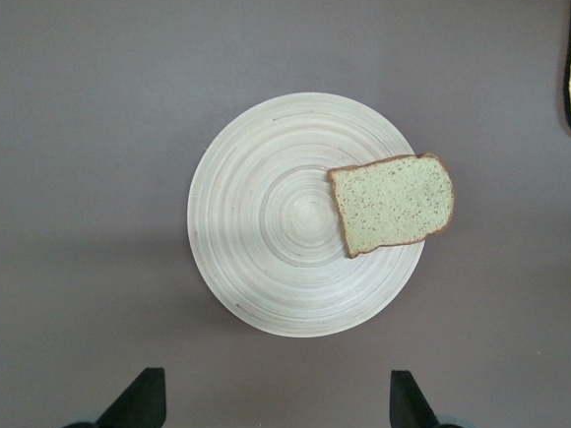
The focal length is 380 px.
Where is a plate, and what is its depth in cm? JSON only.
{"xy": [264, 224], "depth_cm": 47.8}
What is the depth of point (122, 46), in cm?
41.8
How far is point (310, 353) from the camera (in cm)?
53.5
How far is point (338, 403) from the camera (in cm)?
55.6
